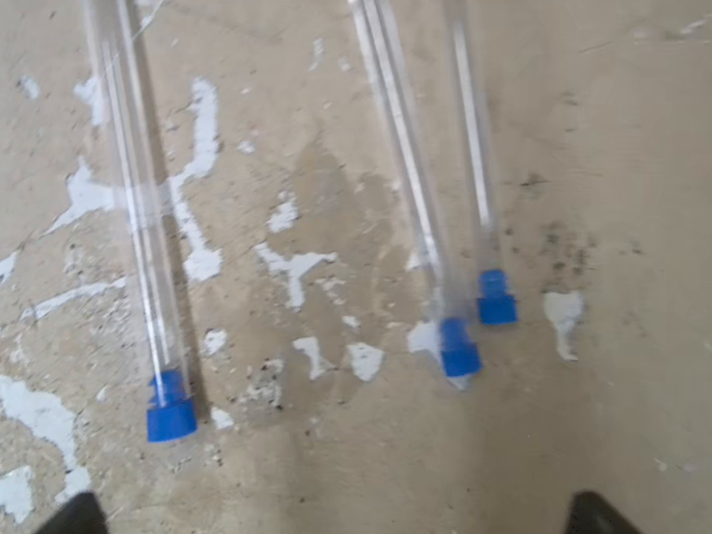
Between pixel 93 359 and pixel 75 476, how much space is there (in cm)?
3.7

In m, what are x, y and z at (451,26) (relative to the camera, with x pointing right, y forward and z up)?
(0.043, 0.235, 0.102)

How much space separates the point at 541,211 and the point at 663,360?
94 mm

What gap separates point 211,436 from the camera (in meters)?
0.196

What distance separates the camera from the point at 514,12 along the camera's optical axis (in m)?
0.246

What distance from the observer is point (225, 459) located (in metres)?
0.198

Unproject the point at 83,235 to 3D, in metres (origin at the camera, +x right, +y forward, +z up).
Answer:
(-0.097, 0.183, 0.011)

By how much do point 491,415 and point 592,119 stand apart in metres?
0.141

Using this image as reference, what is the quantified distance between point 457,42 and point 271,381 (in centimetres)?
16.0

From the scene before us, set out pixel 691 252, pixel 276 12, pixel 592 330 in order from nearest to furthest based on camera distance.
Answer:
1. pixel 276 12
2. pixel 592 330
3. pixel 691 252

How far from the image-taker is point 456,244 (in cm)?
23.2

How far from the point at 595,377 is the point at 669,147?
11.8 centimetres

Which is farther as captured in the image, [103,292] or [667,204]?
[667,204]

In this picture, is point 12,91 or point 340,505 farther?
point 340,505

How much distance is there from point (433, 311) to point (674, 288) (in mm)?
134

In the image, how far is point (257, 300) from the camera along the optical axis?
0.666 feet

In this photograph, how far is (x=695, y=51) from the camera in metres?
0.285

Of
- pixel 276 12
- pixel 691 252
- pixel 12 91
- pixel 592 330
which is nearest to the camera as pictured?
pixel 12 91

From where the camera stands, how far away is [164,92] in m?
0.193

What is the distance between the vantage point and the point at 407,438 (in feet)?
0.729

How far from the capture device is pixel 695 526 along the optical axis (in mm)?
270

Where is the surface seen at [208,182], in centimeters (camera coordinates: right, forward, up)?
(-5.6, 19.8, 3.0)

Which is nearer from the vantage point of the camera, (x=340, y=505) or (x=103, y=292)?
(x=103, y=292)
